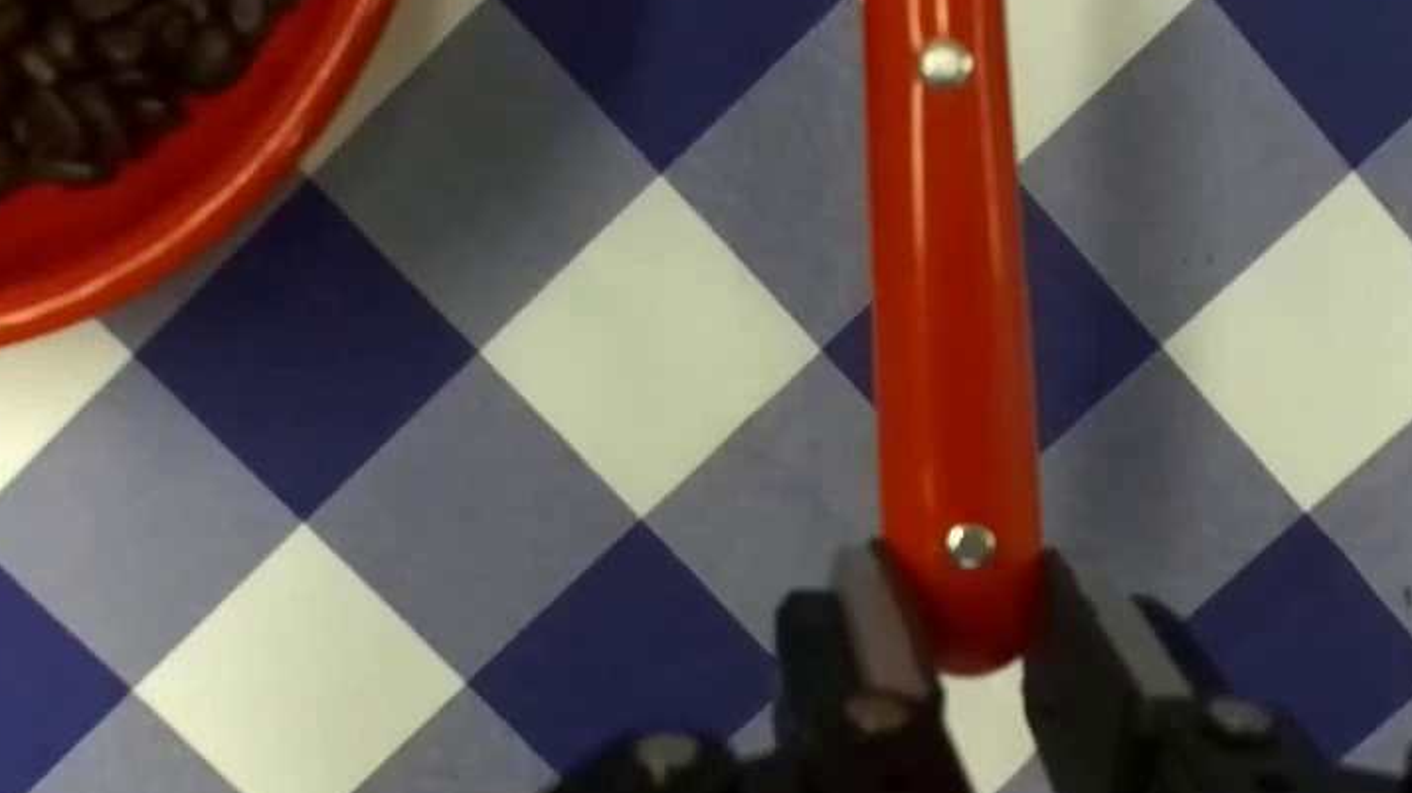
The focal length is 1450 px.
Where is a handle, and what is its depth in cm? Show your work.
Location: (938, 82)
Edges: (870, 227), (1016, 221)
Apparent span = √((1016 - 870)² + (227 - 221)²) = 146 px
Actual span ≈ 1.6 cm
Distance from the camera = focal length · actual span / apparent span = 1450 · 1.6 / 146 = 15.9 cm
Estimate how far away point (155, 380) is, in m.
0.25
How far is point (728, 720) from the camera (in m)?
0.26
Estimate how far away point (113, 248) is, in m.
0.19
